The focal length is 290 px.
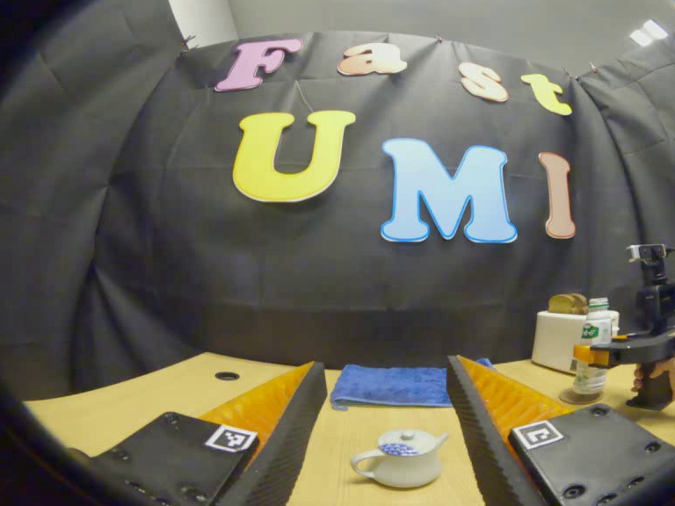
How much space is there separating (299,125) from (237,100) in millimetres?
289

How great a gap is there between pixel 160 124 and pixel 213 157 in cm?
34.1

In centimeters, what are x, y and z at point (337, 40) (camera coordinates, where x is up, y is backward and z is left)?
(101.0, -86.3, 4.4)

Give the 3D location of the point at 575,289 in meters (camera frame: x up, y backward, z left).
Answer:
(-0.146, -0.646, -0.742)

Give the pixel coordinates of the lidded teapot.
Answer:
(402,456)

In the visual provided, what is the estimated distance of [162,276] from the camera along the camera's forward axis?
72.6cm

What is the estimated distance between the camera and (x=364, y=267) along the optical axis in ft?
2.311

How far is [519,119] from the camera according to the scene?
2.397 ft

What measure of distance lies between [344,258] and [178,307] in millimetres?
524

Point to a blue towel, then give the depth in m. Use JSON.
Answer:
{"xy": [391, 383], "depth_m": 0.530}

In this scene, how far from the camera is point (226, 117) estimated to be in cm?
80.7

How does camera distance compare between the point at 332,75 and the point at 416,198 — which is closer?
the point at 416,198

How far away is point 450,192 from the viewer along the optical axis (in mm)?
707

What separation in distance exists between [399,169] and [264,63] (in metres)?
0.778

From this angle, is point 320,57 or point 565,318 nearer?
point 565,318

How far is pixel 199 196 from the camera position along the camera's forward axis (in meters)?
0.756

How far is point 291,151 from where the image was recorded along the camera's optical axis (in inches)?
30.92

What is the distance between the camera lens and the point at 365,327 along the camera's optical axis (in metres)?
0.686

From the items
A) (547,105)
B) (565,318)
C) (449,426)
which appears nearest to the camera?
(449,426)
